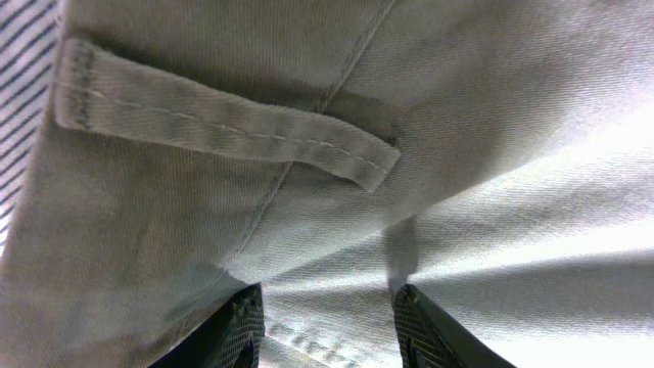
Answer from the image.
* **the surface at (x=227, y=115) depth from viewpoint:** 7.1 cm
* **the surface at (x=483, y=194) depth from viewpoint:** 10.1 cm
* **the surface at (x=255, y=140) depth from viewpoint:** 7.5 cm
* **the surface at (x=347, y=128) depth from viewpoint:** 8.0 cm
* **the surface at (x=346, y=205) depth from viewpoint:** 9.2 cm
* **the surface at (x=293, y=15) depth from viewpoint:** 6.6 cm
